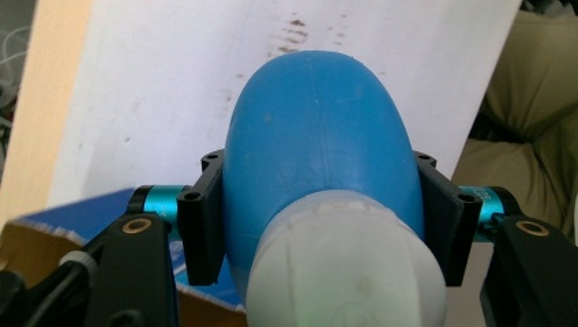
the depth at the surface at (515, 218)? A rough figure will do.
Maybe 7 centimeters.
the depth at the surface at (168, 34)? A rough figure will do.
Maybe 37 centimeters.
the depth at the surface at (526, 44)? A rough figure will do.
Maybe 46 centimeters.
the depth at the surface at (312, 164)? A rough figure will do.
Maybe 8 centimeters.
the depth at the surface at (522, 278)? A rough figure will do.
Maybe 6 centimeters.
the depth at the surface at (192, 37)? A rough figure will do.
Maybe 37 centimeters.
